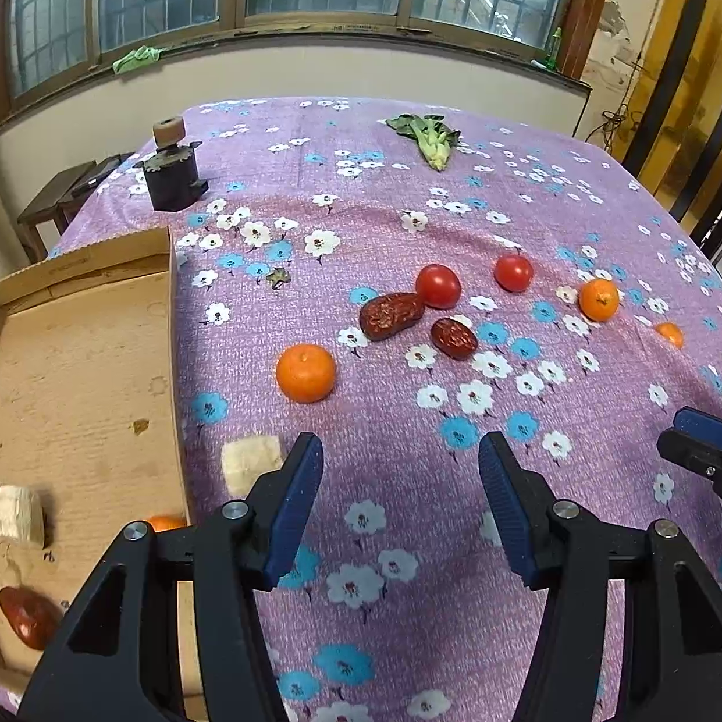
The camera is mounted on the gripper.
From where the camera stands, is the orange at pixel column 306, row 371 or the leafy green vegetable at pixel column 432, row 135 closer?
the orange
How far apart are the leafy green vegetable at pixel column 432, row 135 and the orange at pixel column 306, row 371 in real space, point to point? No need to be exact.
15 inches
